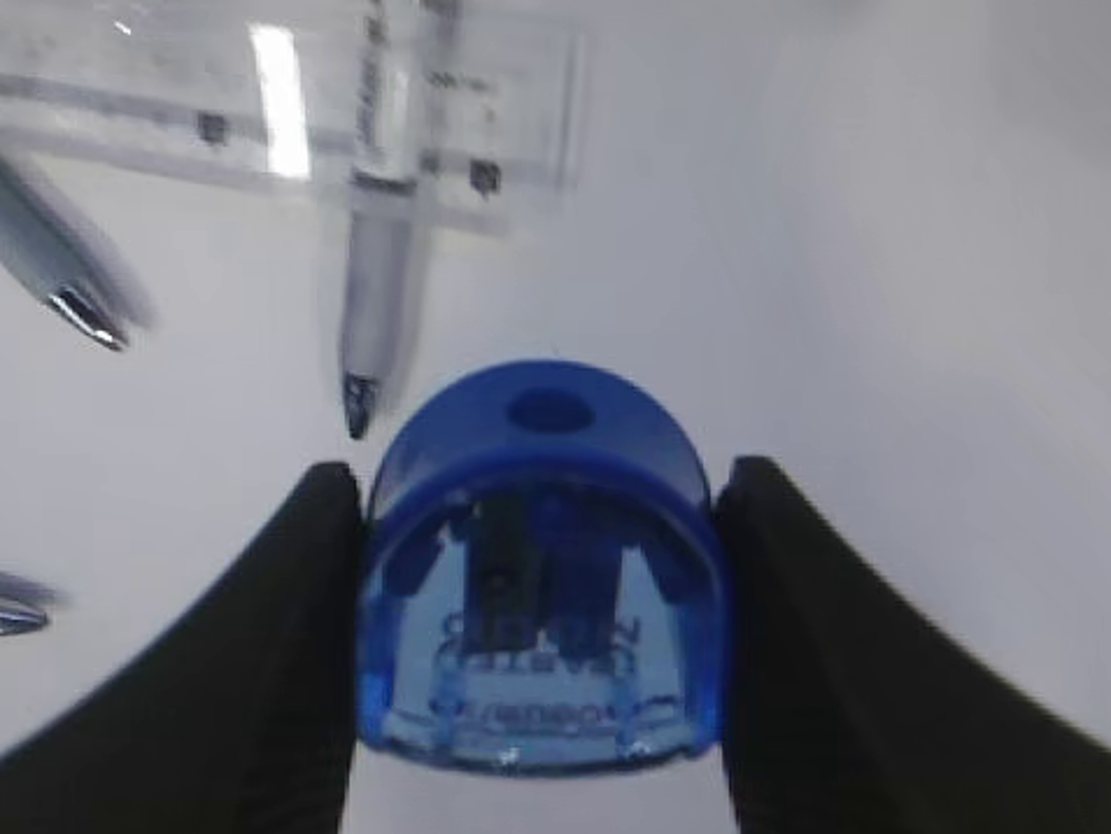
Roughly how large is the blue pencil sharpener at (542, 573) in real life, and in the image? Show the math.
Physical size ≈ 3.9 cm
Endpoints: (542, 362), (542, 774)
Apparent size = 774 - 362 = 412 px
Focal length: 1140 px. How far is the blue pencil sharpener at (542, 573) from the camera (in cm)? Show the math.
Depth = focal length * physical size / apparent size = 1140 * 3.9 / 412 = 10.8 cm
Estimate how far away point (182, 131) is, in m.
0.211
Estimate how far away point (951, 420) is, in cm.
21.0
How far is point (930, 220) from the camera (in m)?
0.199
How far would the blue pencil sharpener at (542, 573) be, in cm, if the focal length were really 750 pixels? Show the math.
Depth = focal length * physical size / apparent size = 750 * 3.9 / 412 = 7.1 cm
